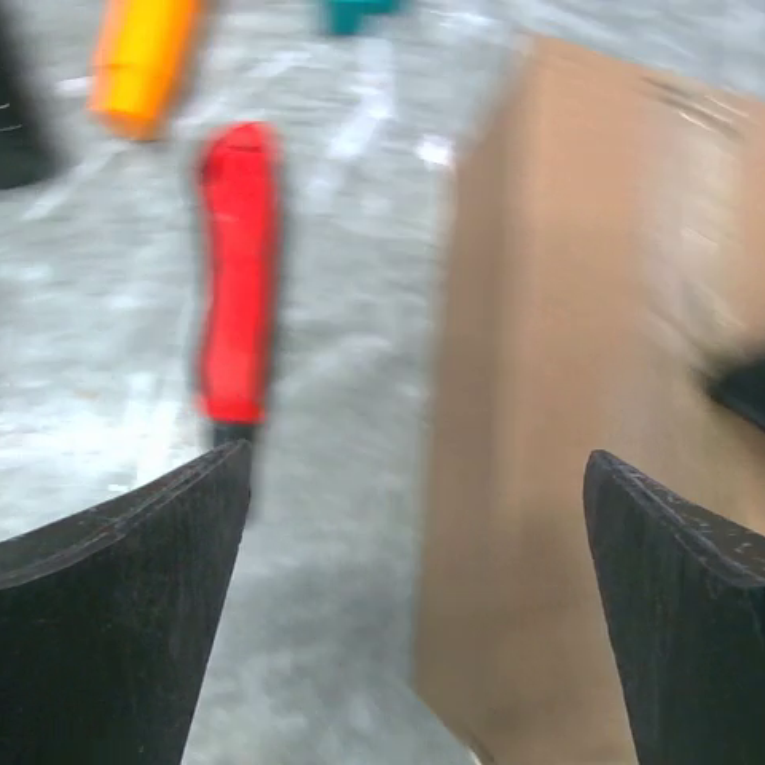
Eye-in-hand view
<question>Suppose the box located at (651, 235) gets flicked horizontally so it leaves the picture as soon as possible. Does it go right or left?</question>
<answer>right</answer>
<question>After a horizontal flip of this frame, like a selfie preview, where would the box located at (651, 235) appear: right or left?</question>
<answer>left</answer>
